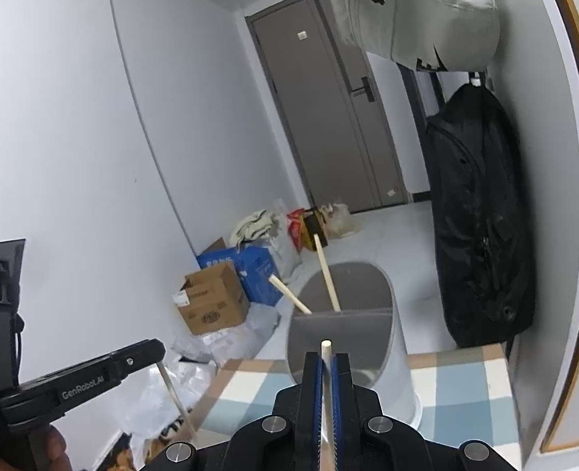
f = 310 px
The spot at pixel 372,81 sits 216.8 cm from the camera.
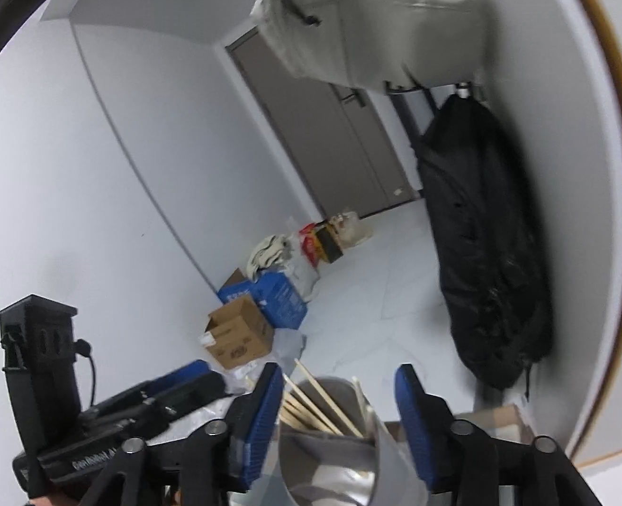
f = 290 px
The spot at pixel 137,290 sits 108.1 cm from the camera.
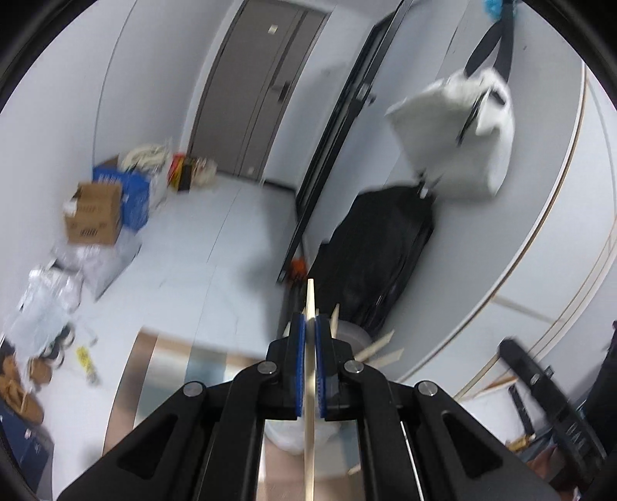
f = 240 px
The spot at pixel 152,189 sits 113.2 cm from the camera.
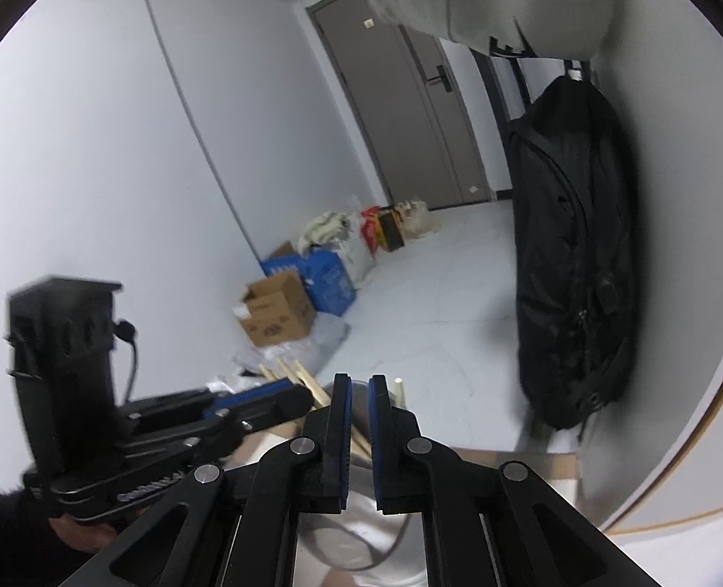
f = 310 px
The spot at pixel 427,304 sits 132.9 cm from the camera.
